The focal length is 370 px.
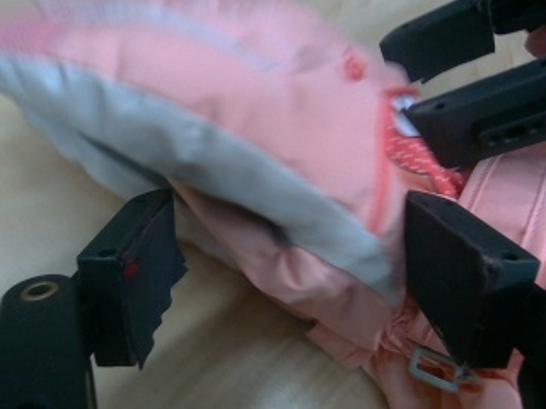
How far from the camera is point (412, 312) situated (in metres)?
0.10

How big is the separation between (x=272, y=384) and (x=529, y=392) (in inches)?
3.30

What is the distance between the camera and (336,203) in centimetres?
8.5

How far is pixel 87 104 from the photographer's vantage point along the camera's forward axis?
82 millimetres

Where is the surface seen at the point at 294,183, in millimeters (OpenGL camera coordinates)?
(5, 5, -82)

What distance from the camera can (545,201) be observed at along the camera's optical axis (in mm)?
116

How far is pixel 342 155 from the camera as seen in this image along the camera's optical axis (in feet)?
0.35

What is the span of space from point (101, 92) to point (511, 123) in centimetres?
10.6

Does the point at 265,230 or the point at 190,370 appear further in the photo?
the point at 190,370

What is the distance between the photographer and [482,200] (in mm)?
113

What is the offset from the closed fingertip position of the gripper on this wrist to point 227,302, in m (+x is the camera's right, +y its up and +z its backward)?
(-0.021, -0.030, -0.027)

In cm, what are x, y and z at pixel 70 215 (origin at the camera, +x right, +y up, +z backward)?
(-7.8, -0.4, -13.9)

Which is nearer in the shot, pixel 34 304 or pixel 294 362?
pixel 34 304

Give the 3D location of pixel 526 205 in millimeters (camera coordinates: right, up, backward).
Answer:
(71, 0, -107)

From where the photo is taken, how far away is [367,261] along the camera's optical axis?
0.09 m

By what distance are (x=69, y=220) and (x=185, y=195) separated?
6.9 centimetres

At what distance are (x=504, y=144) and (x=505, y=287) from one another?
59 mm

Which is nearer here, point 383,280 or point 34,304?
point 34,304

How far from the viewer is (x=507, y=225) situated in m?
0.10

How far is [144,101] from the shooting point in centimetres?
7.9

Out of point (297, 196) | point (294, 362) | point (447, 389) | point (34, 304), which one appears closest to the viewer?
point (34, 304)

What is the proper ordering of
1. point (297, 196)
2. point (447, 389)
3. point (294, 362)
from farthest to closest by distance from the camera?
point (294, 362), point (447, 389), point (297, 196)

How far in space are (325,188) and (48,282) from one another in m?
0.06

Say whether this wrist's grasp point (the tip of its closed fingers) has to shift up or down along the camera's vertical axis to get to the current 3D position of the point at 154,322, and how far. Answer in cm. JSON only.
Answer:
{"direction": "down", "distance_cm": 1.9}

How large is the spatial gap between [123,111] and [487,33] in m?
0.14

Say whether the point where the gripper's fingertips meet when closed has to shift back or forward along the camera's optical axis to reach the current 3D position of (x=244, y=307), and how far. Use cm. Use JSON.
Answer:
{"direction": "forward", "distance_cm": 2.8}

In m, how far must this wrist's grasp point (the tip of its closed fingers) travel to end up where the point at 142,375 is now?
0.07
